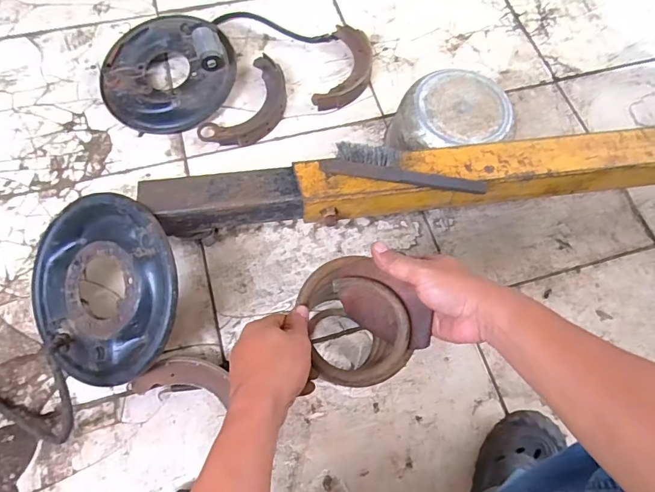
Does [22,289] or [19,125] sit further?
[19,125]

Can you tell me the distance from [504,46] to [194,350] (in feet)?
2.93

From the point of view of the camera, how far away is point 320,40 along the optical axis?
97.3 centimetres

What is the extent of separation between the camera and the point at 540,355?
0.34 m

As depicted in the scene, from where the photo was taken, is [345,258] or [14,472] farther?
[14,472]

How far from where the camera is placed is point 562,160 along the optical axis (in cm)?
67.6

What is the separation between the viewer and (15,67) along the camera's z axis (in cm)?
90.3

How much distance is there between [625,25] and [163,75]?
1.02 metres

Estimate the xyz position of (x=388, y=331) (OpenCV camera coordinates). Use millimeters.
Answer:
(63, 88, 459)

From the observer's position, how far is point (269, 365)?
1.123 ft

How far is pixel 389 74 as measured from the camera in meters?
0.94

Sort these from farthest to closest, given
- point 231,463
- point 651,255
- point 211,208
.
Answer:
point 651,255
point 211,208
point 231,463

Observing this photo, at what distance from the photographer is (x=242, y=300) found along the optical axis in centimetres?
74.2

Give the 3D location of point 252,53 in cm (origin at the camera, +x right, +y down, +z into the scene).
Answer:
(-16.0, -40.7, 94.1)

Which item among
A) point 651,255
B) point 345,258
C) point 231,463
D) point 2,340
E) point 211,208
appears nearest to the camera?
point 231,463

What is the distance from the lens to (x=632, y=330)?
29.22 inches

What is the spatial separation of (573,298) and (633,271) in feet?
0.44

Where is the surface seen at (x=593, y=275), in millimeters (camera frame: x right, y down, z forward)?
(474, 53, 791)

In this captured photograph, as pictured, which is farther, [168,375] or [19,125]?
[19,125]

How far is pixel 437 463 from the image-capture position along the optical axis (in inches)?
25.94

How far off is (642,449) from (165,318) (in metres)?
0.52

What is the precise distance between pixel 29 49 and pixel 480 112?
910 millimetres

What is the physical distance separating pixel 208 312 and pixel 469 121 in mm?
542
